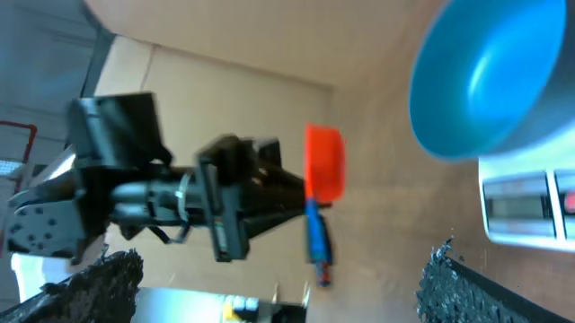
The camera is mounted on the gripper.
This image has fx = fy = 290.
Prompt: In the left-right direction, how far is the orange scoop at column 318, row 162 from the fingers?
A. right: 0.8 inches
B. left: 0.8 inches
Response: A

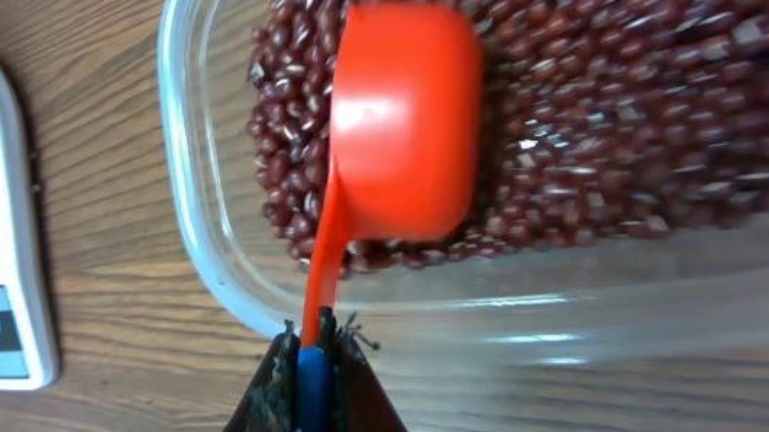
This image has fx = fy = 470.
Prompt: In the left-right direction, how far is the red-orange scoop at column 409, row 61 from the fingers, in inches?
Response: Right: 0.7 inches.

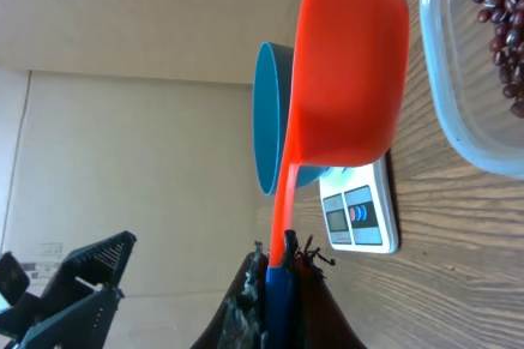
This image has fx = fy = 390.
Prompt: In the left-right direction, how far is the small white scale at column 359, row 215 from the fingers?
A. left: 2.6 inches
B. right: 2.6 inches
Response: B

